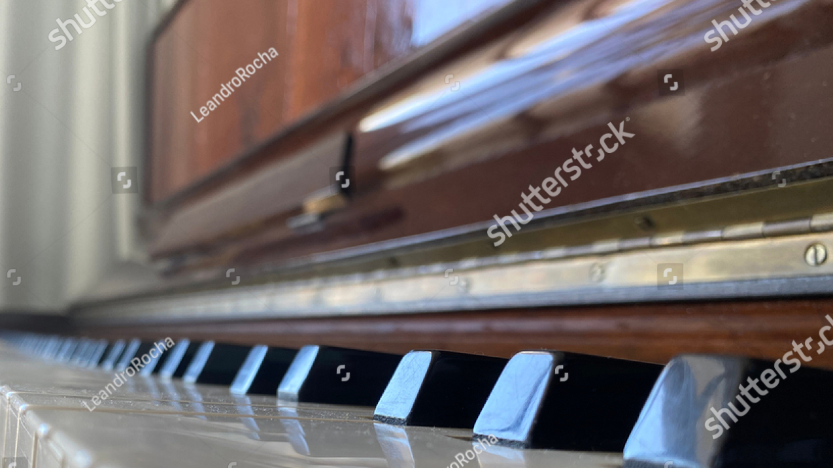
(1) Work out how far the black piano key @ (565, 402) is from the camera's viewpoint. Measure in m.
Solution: I'd say 0.174 m.
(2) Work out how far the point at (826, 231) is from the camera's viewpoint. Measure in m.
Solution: I'd say 0.182 m.
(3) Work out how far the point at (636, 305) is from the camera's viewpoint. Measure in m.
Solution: I'd say 0.221 m.
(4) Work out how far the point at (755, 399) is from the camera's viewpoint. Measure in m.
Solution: I'd say 0.148 m.
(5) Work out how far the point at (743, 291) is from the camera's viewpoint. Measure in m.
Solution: I'd say 0.196 m.
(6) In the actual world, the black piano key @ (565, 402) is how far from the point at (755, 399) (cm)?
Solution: About 3.1 cm.
